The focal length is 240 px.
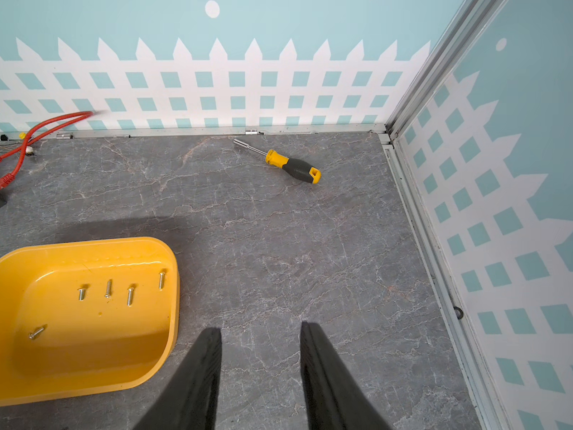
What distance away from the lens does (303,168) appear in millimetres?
454

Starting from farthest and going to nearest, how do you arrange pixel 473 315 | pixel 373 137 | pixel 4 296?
pixel 373 137
pixel 473 315
pixel 4 296

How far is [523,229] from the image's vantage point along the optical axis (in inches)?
14.69

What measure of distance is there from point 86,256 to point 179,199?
161 mm

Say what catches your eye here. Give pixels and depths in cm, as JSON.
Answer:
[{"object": "storage box", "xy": [89, 256], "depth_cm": 33.2}]

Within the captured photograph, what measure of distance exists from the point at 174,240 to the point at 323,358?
0.368 meters

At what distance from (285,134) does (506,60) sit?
0.353 m

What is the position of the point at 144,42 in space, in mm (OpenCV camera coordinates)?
(-236, -267, 368)

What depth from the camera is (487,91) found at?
405 mm

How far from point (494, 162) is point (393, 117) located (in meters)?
0.245

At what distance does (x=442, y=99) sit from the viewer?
19.23 inches

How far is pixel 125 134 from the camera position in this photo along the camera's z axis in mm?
463

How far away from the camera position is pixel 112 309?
33.0 cm

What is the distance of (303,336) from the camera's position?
9.4 cm

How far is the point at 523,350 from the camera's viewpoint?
383mm

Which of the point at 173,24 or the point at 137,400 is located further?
the point at 173,24

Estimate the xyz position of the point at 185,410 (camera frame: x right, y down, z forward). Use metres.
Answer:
(-0.027, 0.049, 0.063)
